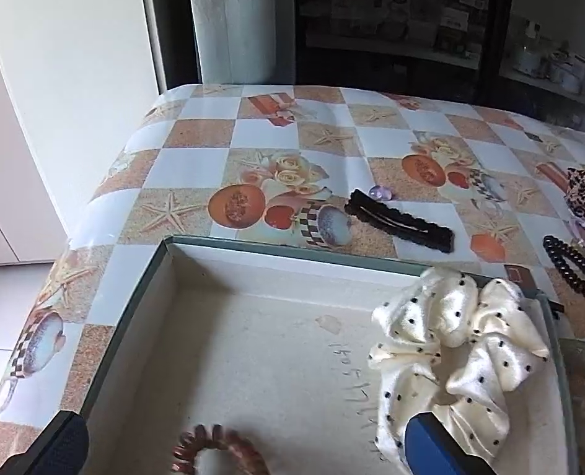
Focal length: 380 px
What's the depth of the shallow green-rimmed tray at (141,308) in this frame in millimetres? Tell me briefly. Looks like 167 mm.
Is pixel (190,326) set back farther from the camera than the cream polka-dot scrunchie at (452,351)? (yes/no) Yes
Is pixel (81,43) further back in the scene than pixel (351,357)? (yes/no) Yes
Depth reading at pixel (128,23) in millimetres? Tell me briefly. 428 mm.
